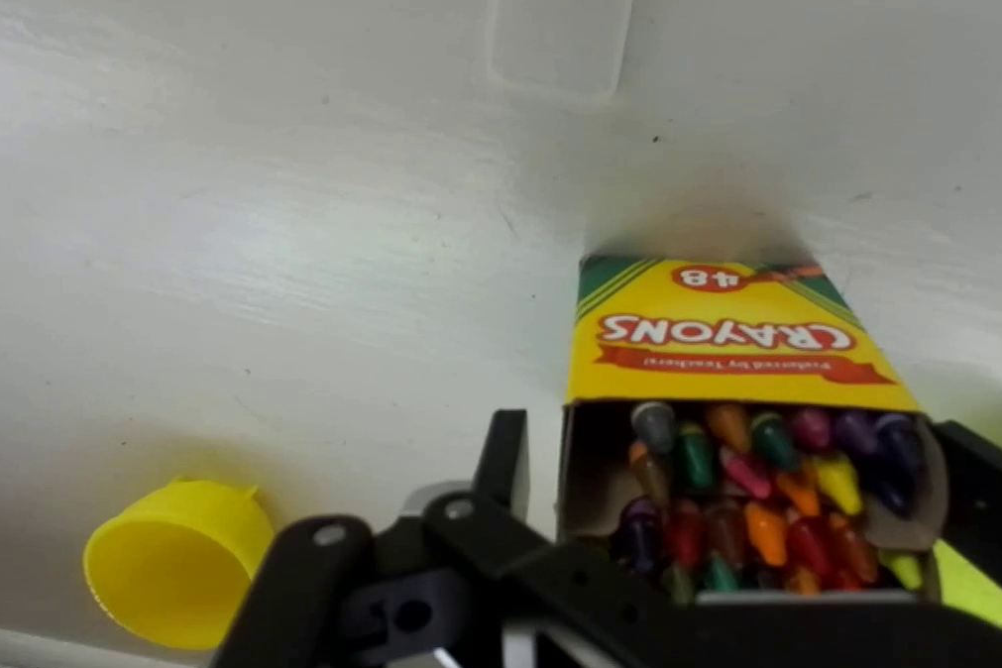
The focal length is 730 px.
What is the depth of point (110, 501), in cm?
27.6
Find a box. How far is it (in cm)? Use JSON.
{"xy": [731, 359], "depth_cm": 16.0}
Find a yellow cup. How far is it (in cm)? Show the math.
Location: (179, 564)
Edges: (134, 633), (210, 481)
Apparent size = √((210 - 134)² + (633 - 481)²) = 170 px
Real size ≈ 5.7 cm
Depth = focal length · real size / apparent size = 730 · 5.7 / 170 = 24.5 cm
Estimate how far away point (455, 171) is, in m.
0.210
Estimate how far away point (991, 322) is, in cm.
22.1
